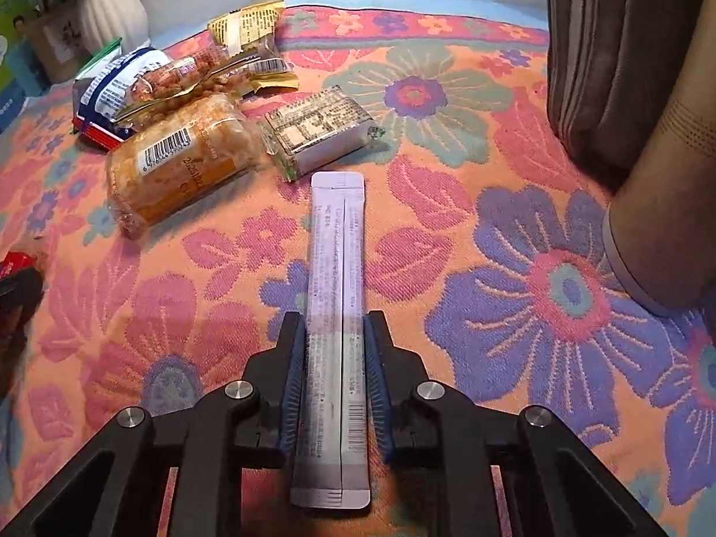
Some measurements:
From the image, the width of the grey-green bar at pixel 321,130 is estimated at 0.054 metres.
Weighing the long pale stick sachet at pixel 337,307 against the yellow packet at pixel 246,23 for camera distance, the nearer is the long pale stick sachet.
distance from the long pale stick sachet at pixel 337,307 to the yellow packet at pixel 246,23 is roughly 0.219 metres
